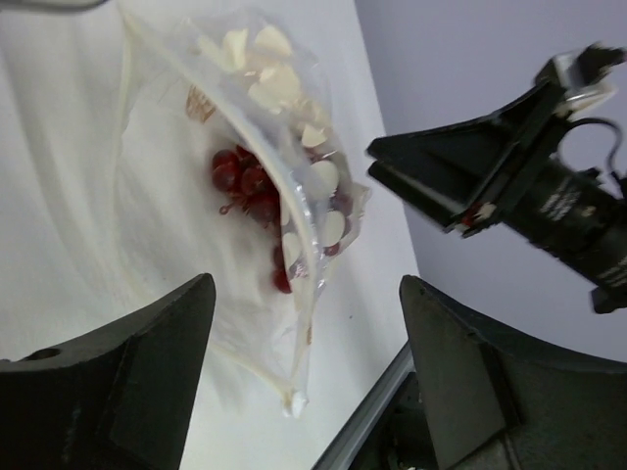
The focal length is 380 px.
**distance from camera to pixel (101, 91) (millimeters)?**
It's about 229 mm away.

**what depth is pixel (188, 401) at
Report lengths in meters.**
Depth: 0.117 m.

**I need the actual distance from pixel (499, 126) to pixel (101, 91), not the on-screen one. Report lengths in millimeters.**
It comes to 248 mm.

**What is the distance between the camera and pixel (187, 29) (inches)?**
Somewhere near 11.7 in.

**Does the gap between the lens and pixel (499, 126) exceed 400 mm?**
No

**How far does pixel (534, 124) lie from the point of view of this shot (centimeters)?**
Maybe 23.1 cm.

